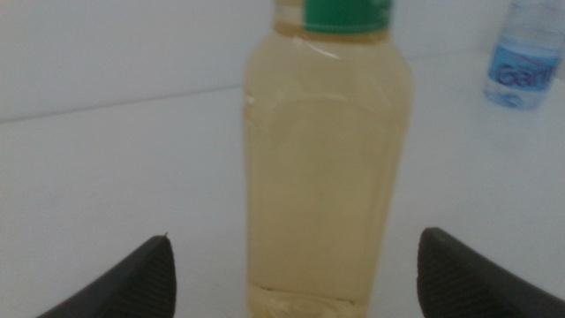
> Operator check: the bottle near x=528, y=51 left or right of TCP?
Right
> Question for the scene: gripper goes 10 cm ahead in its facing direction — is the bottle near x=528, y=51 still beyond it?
Yes
